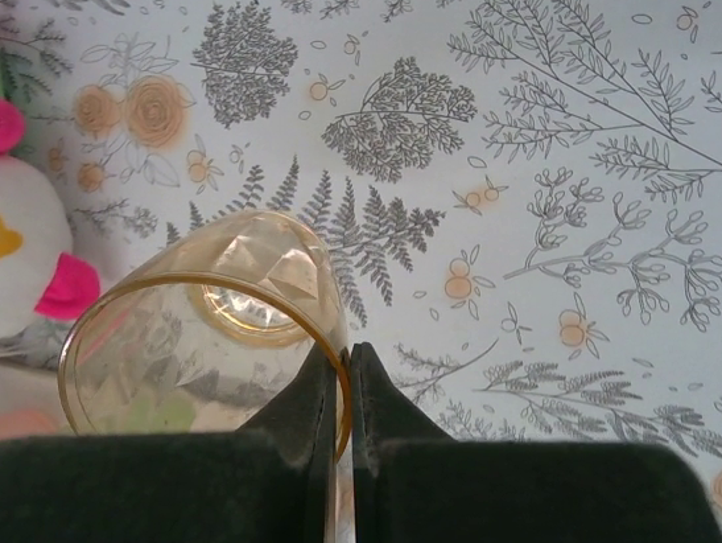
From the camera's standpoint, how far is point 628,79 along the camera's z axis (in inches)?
9.04

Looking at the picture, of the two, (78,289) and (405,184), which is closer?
(405,184)

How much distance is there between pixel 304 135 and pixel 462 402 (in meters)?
0.160

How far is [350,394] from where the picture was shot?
0.105 m

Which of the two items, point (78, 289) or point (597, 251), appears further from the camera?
point (78, 289)

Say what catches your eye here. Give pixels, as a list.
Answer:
- amber glass (198, 333)

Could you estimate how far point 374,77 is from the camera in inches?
10.17

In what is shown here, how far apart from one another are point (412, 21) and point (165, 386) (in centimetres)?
19.9

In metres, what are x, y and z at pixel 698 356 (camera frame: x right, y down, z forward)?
(0.153, 0.038, 0.234)

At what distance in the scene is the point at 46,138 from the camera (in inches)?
12.31

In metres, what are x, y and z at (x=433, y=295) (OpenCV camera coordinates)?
(0.036, 0.012, 0.262)

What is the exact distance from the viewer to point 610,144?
234mm

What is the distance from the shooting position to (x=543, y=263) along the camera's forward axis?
0.247 m

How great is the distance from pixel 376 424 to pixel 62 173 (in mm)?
305

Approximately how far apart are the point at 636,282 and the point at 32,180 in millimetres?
308

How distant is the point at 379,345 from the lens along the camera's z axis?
27.2 cm

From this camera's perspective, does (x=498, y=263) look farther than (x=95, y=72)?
No

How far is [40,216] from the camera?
268 millimetres
